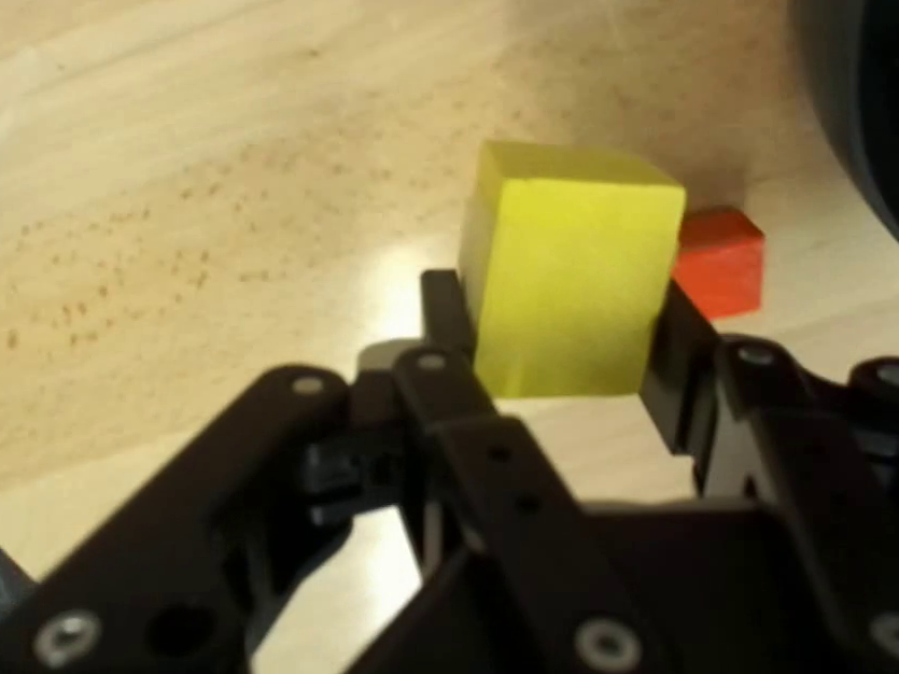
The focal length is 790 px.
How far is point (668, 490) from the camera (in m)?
0.310
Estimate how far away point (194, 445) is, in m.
0.103
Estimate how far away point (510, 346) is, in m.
0.151
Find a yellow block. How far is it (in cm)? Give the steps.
Pixel: (578, 274)
Opposite edges: (547, 396), (584, 148)
Apparent size = √((584 - 547)² + (396 - 148)²) = 251 px
Real size ≈ 5.1 cm
Depth = focal length × real size / apparent size = 790 × 5.1 / 251 = 16.1 cm
